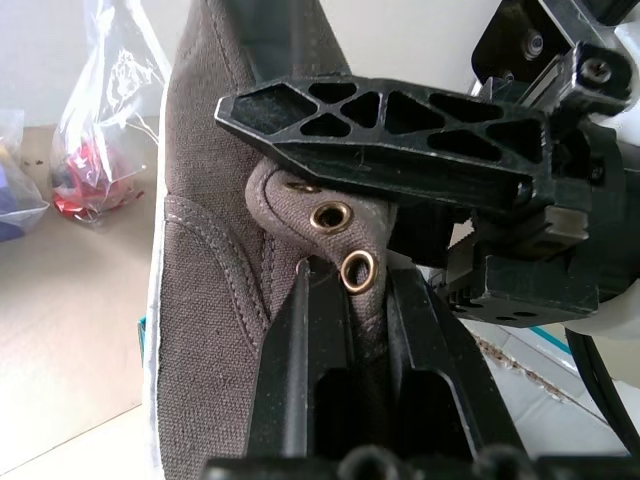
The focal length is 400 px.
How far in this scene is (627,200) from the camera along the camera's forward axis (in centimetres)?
9.0

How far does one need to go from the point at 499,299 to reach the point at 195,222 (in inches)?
3.16

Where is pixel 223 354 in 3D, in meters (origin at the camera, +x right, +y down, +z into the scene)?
(-0.023, 0.027, 0.093)

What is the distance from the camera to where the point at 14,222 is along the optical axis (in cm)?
31.7

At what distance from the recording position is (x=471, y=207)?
3.39 inches

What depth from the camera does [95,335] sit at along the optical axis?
0.28m

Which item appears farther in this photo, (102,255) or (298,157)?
(102,255)

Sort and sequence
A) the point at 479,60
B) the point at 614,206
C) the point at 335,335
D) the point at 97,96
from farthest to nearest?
1. the point at 97,96
2. the point at 479,60
3. the point at 614,206
4. the point at 335,335

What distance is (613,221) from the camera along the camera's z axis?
3.47 inches

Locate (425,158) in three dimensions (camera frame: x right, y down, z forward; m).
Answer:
(0.022, -0.017, 0.081)

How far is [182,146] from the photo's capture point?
0.12 metres

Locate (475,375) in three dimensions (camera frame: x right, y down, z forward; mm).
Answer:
(24, 21, 60)

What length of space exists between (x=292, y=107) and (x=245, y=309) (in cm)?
5.0

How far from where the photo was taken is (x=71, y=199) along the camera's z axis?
34.0cm

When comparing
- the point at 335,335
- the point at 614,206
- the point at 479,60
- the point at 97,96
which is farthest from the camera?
the point at 97,96

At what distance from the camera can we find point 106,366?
0.26 metres

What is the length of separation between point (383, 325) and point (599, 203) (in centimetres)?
5.7

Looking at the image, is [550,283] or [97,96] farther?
[97,96]

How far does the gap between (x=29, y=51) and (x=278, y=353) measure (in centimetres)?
42.4

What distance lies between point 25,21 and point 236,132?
365 millimetres

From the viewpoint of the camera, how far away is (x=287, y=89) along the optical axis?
0.302 ft

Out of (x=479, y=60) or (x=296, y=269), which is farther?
(x=479, y=60)
